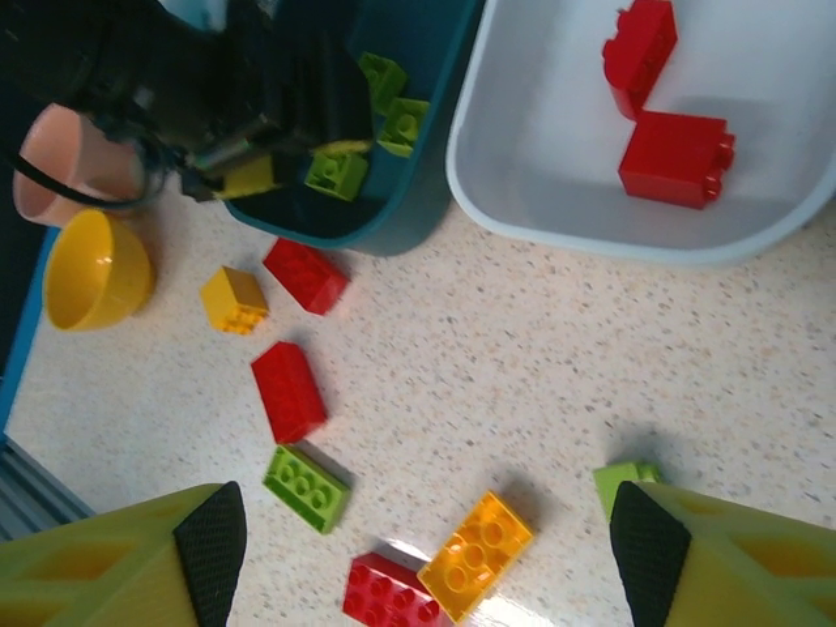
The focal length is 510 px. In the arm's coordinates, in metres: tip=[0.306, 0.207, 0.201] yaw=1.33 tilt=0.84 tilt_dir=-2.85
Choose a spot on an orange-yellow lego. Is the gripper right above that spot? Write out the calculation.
Orange-yellow lego: pixel (491, 536)
Spot straight below the gripper: (605, 469)
Offset right in the picture ≈ -0.061 m
Offset up in the picture ≈ -0.034 m
Picture right, in the arm's axes = (cos(yaw), sin(yaw)) = (cos(1.33), sin(1.33)) = (0.238, 0.971)
Picture up, in the arm's axes = (-sin(yaw), cos(yaw)) = (-0.971, 0.238)
Move = offset right × picture right + offset up × picture up = -0.061 × (0.238, 0.971) + (-0.034) × (-0.971, 0.238) = (0.018, -0.067) m
New position = tip + move = (0.306, 0.207) + (0.018, -0.067) = (0.324, 0.140) m
Distance to move = √(0.018² + (-0.067)²) = 0.069 m
Lined up (within 0.02 m)? 0.069 ≥ 0.02, so no
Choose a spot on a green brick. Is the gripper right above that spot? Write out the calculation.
Green brick: pixel (308, 490)
Spot straight below the gripper: (605, 469)
Offset right in the picture ≈ -0.191 m
Offset up in the picture ≈ -0.017 m
Picture right, in the arm's axes = (cos(yaw), sin(yaw)) = (cos(1.33), sin(1.33)) = (0.238, 0.971)
Picture up, in the arm's axes = (-sin(yaw), cos(yaw)) = (-0.971, 0.238)
Move = offset right × picture right + offset up × picture up = -0.191 × (0.238, 0.971) + (-0.017) × (-0.971, 0.238) = (-0.029, -0.190) m
New position = tip + move = (0.306, 0.207) + (-0.029, -0.190) = (0.277, 0.017) m
Distance to move = √((-0.029)² + (-0.190)²) = 0.192 m
Lined up (within 0.02 m)? 0.192 ≥ 0.02, so no
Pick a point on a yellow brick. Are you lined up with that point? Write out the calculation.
Yellow brick: pixel (233, 297)
Spot straight below the gripper: (605, 469)
Offset right in the picture ≈ -0.250 m
Offset up in the picture ≈ 0.118 m
Picture right, in the arm's axes = (cos(yaw), sin(yaw)) = (cos(1.33), sin(1.33)) = (0.238, 0.971)
Picture up, in the arm's axes = (-sin(yaw), cos(yaw)) = (-0.971, 0.238)
Move = offset right × picture right + offset up × picture up = -0.250 × (0.238, 0.971) + 0.118 × (-0.971, 0.238) = (-0.174, -0.215) m
New position = tip + move = (0.306, 0.207) + (-0.174, -0.215) = (0.132, -0.008) m
Distance to move = √((-0.174)² + (-0.215)²) = 0.277 m
Lined up (within 0.02 m)? 0.277 ≥ 0.02, so no
